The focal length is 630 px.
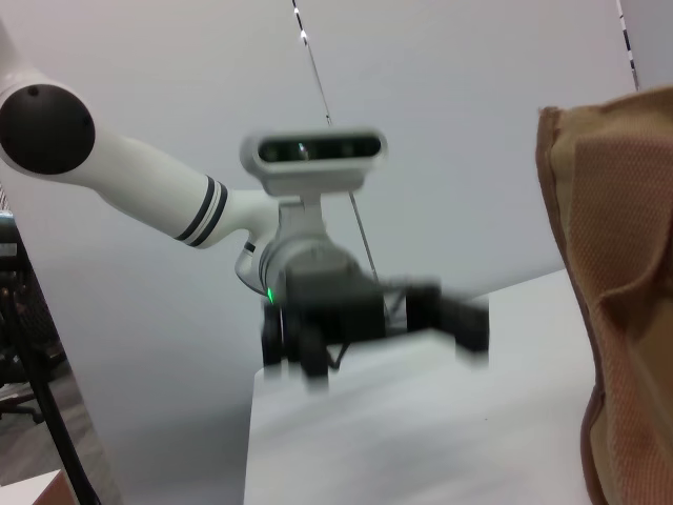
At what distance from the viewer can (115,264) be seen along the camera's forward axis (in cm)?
79.8

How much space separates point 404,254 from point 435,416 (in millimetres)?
345

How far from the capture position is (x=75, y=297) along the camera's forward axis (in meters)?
0.799

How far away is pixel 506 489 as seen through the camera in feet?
1.313

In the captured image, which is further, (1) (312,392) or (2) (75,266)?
(2) (75,266)

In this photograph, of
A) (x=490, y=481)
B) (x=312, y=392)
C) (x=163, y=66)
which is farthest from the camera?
(x=163, y=66)

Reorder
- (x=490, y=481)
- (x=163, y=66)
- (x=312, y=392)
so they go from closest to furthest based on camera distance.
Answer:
(x=490, y=481), (x=312, y=392), (x=163, y=66)

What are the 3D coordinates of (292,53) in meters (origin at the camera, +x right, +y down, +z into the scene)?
(-0.063, -0.250, 0.796)

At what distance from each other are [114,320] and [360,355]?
1.033 ft

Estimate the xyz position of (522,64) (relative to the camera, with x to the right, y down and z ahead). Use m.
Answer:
(0.231, -0.245, 0.829)

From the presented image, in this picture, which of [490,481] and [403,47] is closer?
[490,481]

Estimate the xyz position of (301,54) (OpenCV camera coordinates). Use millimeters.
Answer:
(-53, -250, 798)

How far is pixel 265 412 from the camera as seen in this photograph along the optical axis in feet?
2.175

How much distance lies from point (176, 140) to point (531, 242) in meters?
0.485

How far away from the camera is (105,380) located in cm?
81.9

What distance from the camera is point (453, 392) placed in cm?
56.9

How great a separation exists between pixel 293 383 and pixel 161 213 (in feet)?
1.075

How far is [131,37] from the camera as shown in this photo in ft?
2.536

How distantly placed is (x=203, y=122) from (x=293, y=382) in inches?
13.34

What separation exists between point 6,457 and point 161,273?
1909 millimetres

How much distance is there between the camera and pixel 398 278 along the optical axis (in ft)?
2.802

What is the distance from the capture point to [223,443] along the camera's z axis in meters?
0.848
